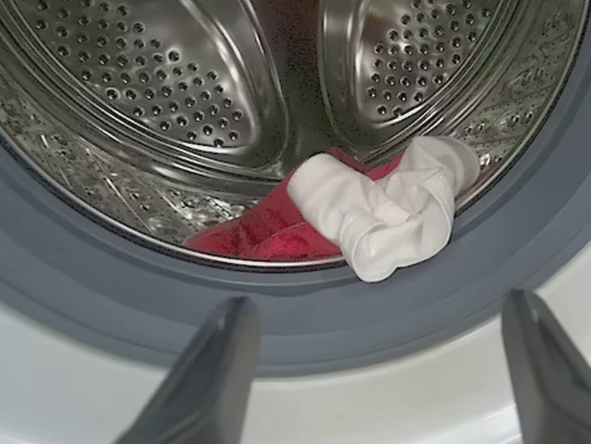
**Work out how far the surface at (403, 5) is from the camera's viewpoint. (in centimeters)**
57.4

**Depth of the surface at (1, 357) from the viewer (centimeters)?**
30.3

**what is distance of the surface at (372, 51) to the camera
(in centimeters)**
59.2

